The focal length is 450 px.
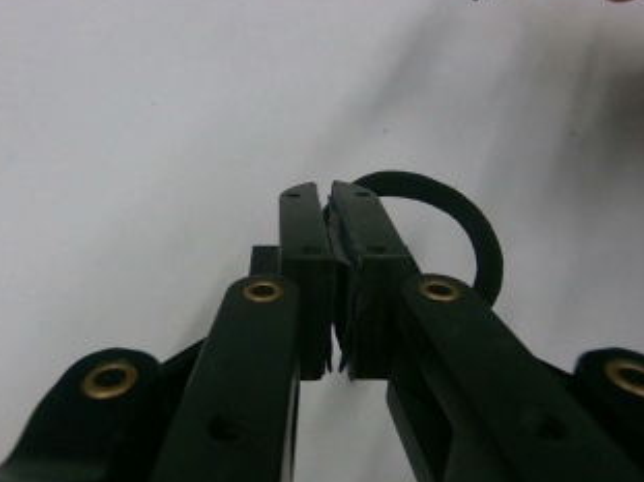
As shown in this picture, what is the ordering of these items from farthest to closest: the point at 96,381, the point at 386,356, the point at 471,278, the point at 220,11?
the point at 220,11 > the point at 471,278 > the point at 386,356 > the point at 96,381

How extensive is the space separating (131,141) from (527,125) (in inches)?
6.20

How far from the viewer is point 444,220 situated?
163 mm

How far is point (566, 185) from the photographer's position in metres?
0.17

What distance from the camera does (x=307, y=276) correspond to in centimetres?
8.3

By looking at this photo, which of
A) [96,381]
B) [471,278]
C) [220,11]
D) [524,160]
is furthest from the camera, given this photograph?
[220,11]

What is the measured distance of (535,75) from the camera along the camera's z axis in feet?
0.66

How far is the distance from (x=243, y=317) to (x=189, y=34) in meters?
0.17

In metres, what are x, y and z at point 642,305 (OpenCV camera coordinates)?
(0.104, 0.021, 0.153)

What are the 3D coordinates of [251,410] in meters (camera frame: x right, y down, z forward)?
(-0.009, 0.020, 0.053)

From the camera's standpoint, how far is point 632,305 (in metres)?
0.15

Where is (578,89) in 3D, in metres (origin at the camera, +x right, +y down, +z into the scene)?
(0.109, -0.065, 0.198)

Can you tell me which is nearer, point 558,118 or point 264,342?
point 264,342

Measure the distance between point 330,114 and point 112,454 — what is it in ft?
0.51

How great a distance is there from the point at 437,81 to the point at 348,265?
0.445 ft

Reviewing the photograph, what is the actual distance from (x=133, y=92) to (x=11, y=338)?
0.11 metres

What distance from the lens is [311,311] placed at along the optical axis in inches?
3.29

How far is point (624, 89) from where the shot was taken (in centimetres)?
19.9

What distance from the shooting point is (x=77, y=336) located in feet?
0.43

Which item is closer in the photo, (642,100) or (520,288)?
(520,288)

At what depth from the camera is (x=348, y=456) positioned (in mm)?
124

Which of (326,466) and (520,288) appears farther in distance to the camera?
(520,288)

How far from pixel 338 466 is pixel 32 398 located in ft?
0.29
